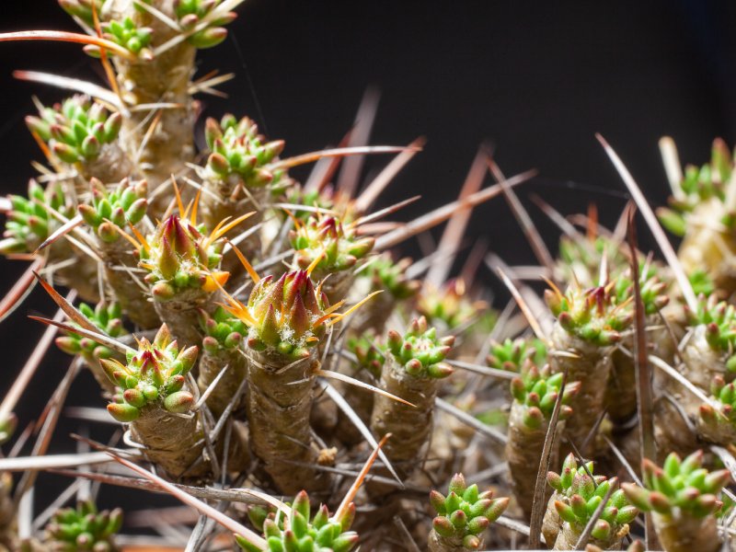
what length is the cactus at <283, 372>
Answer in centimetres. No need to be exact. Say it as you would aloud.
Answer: three centimetres
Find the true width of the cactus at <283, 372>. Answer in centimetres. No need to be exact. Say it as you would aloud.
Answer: one centimetre
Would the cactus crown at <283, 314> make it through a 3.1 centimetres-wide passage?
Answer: yes
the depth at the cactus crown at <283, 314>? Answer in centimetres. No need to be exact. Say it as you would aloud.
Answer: fourteen centimetres
